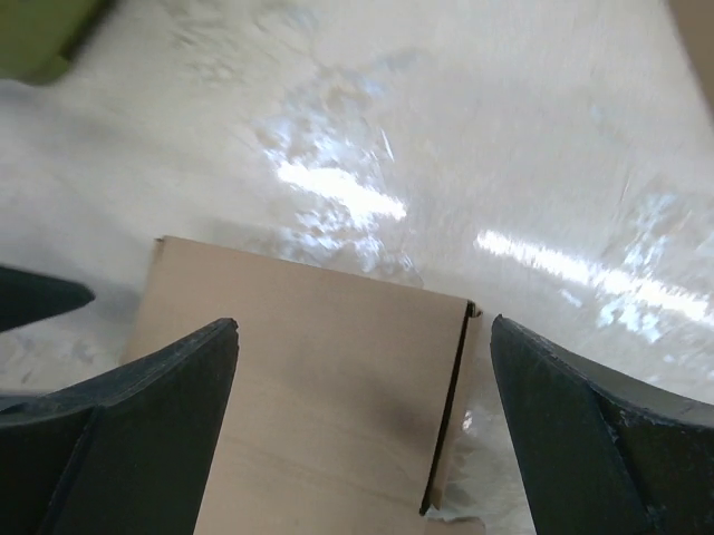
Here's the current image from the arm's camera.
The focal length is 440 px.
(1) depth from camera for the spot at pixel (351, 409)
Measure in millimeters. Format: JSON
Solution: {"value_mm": 200}
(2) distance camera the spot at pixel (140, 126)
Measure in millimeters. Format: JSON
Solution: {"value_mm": 322}
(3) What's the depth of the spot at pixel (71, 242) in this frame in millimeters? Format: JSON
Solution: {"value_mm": 334}
